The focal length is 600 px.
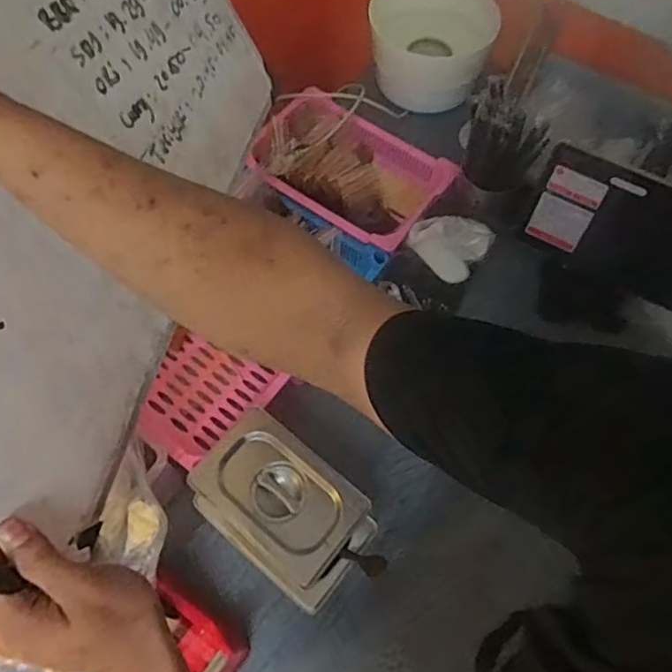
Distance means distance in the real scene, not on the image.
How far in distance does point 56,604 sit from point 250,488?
338mm

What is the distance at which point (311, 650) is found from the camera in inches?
27.51

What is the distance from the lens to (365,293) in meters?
0.364

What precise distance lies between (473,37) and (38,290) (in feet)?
2.779

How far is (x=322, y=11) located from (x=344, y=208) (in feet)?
2.127

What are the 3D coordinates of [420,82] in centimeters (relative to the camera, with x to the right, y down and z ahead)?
(14.7, -44.0, 99.6)

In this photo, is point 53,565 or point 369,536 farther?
point 369,536

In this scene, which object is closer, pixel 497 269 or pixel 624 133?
pixel 497 269

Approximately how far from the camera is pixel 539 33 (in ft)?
3.099

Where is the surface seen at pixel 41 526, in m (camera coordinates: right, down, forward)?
(-0.167, 0.107, 0.358)

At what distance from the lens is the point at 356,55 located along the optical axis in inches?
51.29

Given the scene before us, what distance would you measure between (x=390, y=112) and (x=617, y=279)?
48.7 cm

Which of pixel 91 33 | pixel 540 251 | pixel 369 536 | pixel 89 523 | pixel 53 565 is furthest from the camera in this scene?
pixel 540 251

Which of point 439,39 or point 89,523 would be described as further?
point 439,39

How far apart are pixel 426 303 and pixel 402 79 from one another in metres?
0.424

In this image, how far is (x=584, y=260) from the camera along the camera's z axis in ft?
2.718

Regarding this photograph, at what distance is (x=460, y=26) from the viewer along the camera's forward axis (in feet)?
3.118

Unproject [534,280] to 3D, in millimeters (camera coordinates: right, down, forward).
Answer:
(296, -84, 867)

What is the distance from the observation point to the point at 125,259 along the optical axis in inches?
13.68

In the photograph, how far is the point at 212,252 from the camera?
35.1cm

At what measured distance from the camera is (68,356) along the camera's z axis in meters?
0.398

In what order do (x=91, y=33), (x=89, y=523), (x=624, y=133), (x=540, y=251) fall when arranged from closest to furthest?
1. (x=89, y=523)
2. (x=91, y=33)
3. (x=540, y=251)
4. (x=624, y=133)

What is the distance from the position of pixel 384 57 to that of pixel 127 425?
824 mm
